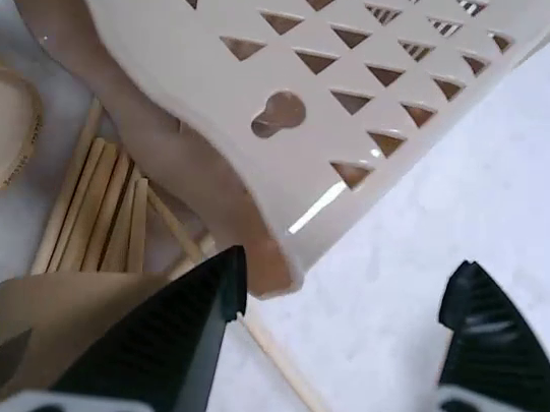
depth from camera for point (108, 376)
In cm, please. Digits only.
8.4

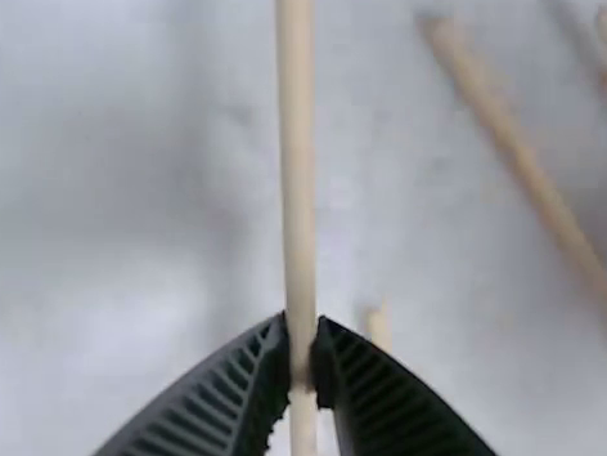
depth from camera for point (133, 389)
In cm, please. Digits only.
16.3

